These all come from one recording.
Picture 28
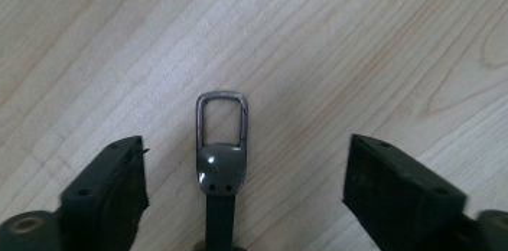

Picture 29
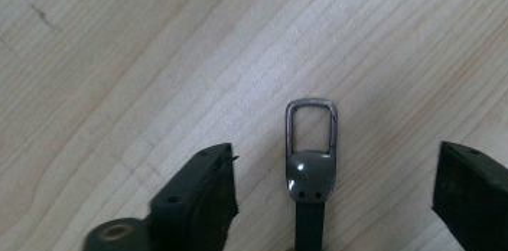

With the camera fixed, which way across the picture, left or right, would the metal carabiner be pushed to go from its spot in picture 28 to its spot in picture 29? right
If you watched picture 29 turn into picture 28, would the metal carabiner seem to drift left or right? left
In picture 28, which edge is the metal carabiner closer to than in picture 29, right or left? left
